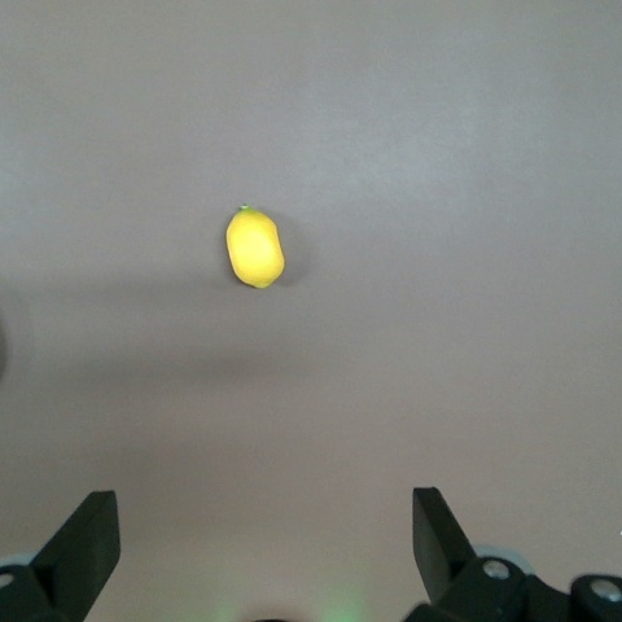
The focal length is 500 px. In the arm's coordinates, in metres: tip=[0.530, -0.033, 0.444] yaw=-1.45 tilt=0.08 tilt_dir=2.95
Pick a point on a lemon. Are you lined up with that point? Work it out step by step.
Lemon: pixel (258, 259)
Where the gripper would land: (296, 292)
Offset right in the picture ≈ -0.038 m
Offset up in the picture ≈ 0.045 m
Picture right, in the arm's axes = (cos(yaw), sin(yaw)) = (cos(-1.45), sin(-1.45)) = (0.121, -0.993)
Picture up, in the arm's axes = (-sin(yaw), cos(yaw)) = (0.993, 0.121)
Move = offset right · picture right + offset up · picture up = -0.038 · (0.121, -0.993) + 0.045 · (0.993, 0.121) = (0.040, 0.043) m
New position = tip + move = (0.530, -0.033) + (0.040, 0.043) = (0.570, 0.010) m
Distance to move = √(0.040² + 0.043²) = 0.059 m
Lined up (within 0.02 m)? 0.059 ≥ 0.02, so no
